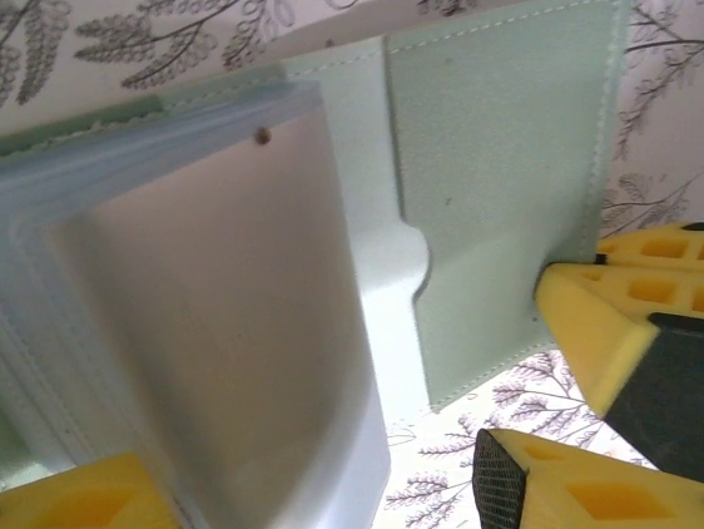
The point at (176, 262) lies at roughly 7.5 centimeters from the camera.
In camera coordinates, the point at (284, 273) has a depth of 8.9 centimeters.
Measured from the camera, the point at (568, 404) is 18.5 centimeters away.
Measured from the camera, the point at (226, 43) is 8.9 centimeters away.
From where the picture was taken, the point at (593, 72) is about 12.5 centimeters away.
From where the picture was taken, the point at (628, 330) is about 11.2 centimeters away.
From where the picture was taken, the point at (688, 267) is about 12.6 centimeters away.
